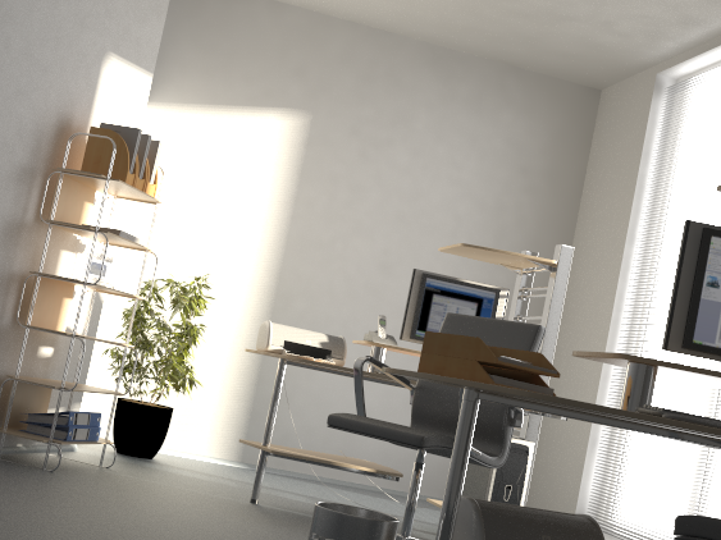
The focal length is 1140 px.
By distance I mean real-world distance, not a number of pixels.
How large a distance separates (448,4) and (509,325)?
2.83 metres

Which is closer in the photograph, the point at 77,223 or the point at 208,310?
the point at 77,223

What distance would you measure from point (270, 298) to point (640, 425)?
4.70m

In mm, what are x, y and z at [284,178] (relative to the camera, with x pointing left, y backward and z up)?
(489, -7355, 591)

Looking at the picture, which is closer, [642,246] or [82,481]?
[82,481]

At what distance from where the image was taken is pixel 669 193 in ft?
22.4

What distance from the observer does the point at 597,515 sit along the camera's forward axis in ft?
22.1

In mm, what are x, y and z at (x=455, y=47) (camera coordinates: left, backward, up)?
(-633, -7632, 1484)

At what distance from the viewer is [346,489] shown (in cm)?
713

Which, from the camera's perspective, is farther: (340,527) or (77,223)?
(77,223)

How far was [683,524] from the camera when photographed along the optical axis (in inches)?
93.0

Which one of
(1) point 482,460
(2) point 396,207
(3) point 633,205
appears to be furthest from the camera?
(2) point 396,207

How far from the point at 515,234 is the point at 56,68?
347 centimetres

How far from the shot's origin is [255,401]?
7.24 m

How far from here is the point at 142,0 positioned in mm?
6122

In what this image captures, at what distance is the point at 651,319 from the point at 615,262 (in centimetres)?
44

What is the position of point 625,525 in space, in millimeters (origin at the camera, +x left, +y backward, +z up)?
(-1492, -6370, -1438)

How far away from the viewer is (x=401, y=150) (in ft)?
24.8

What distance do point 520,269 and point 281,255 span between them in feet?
5.84

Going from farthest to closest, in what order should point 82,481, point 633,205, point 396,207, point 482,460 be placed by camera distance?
point 396,207, point 633,205, point 82,481, point 482,460

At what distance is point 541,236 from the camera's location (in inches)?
305

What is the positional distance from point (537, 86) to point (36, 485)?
4.59 meters

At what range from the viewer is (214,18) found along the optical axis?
7298mm
